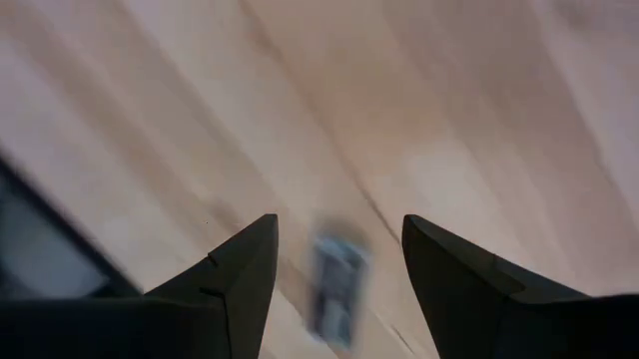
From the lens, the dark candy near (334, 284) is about one hundred eighty-one millimetres away.
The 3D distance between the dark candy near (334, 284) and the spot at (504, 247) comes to eighty-nine millimetres.
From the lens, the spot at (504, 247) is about one hundred fifty-six millimetres away.
